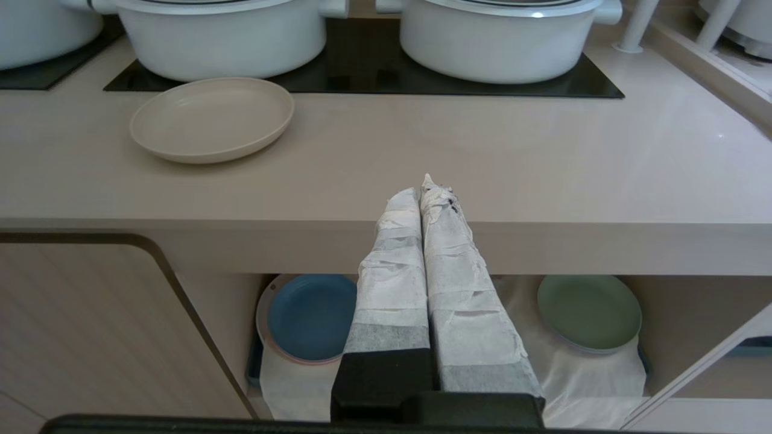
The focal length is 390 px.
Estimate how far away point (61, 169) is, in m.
0.425
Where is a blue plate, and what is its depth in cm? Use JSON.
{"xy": [310, 317], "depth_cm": 76.1}
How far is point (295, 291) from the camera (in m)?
0.789
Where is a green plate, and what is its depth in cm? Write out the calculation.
Location: (588, 311)
Opposite edges: (539, 314), (642, 314)
Span in the image = 642 - 539 = 103 px
Physical span ≈ 19.0 cm
Depth = focal length · physical span / span in the image = 390 · 19.0 / 103 = 71.9 cm
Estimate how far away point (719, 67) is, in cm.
60.2
